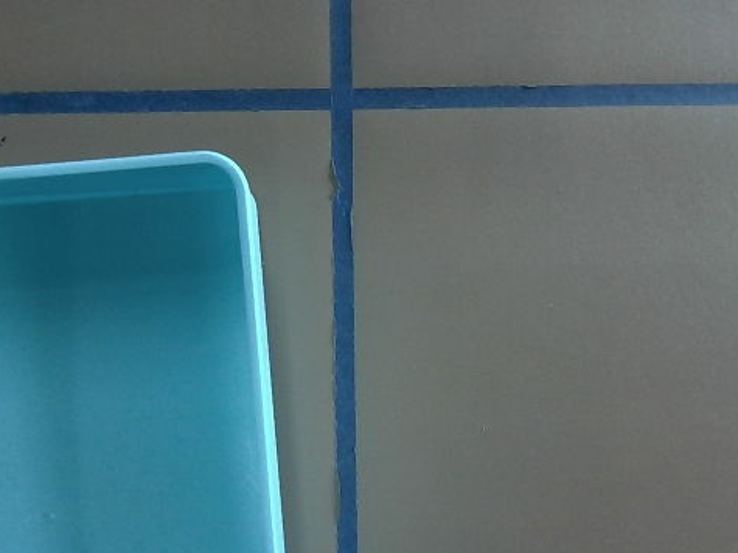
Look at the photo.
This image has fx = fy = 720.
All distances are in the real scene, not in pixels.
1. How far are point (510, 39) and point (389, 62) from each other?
5.9 centimeters
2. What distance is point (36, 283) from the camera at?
34.1 centimeters
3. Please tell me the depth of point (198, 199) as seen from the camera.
34.1 centimeters
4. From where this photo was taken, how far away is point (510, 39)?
34.1 centimeters
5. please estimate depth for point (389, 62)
34.0 centimeters
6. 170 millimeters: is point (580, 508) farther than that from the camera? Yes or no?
yes
